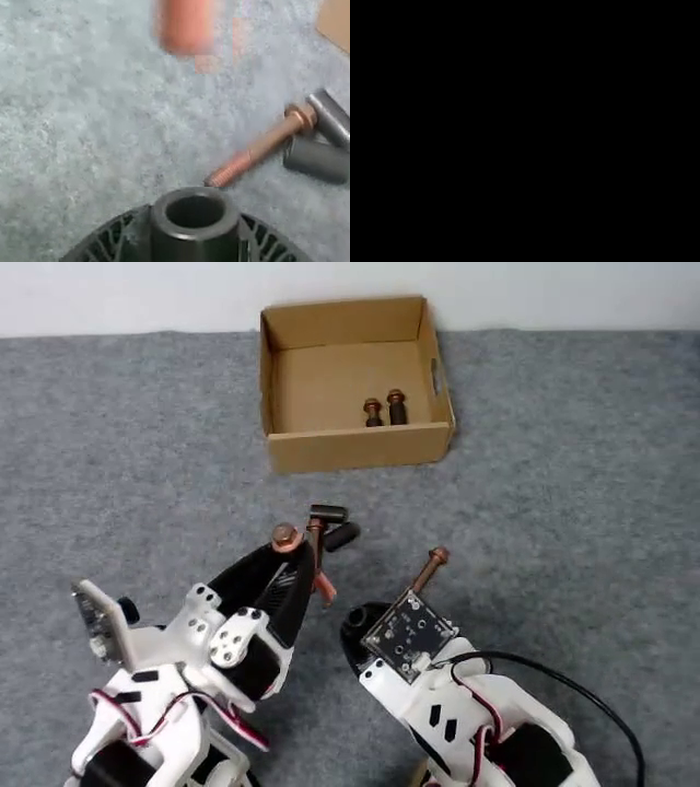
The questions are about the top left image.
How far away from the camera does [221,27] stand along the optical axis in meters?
0.333

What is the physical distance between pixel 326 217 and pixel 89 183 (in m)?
0.122

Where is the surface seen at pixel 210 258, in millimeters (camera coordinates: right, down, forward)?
(8, 27, 113)

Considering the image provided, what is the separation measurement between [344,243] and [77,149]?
0.145 metres

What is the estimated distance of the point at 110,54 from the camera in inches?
12.23

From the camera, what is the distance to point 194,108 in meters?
0.298

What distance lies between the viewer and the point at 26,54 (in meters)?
0.303

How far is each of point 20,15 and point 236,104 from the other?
135 mm

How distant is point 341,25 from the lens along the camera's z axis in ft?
1.071

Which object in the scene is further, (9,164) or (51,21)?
(51,21)

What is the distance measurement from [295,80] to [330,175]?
0.237 feet

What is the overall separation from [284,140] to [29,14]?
0.538ft

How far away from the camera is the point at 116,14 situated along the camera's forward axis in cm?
32.7

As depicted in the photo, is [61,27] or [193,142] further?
[61,27]

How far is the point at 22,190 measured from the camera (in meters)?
0.260

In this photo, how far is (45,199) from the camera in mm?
259

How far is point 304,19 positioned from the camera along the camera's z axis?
1.143 feet

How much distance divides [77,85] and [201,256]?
0.656 ft

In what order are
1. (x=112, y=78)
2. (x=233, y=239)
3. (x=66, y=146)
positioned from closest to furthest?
(x=233, y=239) < (x=66, y=146) < (x=112, y=78)

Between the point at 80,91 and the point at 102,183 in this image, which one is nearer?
the point at 102,183

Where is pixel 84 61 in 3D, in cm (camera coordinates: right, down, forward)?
(-5.1, -3.9, 30.5)

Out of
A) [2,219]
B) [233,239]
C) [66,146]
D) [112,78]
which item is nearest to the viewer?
[233,239]

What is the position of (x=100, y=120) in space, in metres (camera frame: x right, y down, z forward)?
(-0.039, -0.006, 0.286)
